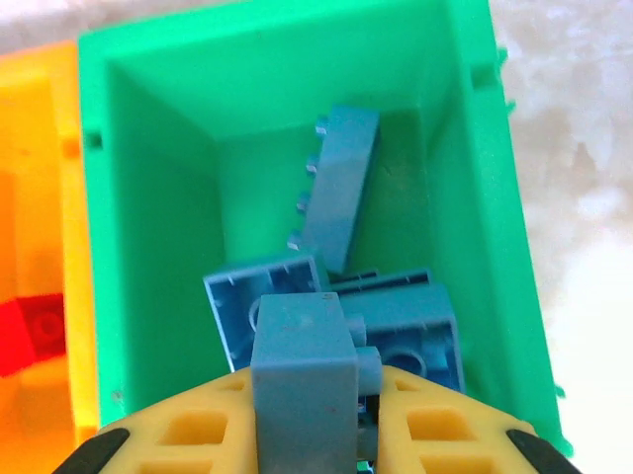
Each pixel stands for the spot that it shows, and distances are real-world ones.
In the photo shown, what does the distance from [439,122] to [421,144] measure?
0.04 m

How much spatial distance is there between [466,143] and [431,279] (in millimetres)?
45

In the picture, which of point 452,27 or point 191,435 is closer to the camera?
point 191,435

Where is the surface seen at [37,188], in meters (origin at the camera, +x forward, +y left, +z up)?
(0.207, 0.150, 0.029)

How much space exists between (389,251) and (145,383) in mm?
110

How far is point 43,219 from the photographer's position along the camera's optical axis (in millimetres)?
207

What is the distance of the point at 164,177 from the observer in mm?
148

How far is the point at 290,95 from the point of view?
0.531 ft

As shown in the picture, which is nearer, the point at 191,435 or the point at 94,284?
the point at 191,435

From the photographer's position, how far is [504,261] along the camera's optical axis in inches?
3.83

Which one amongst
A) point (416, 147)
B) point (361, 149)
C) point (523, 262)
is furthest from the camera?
point (416, 147)

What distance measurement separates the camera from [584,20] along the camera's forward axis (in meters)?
0.17

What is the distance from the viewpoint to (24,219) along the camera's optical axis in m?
0.20

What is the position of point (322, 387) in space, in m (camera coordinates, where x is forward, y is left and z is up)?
(0.069, -0.001, -0.026)

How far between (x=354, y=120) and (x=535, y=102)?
0.08 metres

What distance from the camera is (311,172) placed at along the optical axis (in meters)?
0.16

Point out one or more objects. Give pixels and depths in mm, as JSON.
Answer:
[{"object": "tilted blue brick", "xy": [340, 182], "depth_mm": 152}, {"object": "piled blue bricks", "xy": [409, 331], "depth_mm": 114}, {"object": "held blue brick", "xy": [302, 365], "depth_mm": 68}]

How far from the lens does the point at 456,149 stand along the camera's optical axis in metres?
0.12
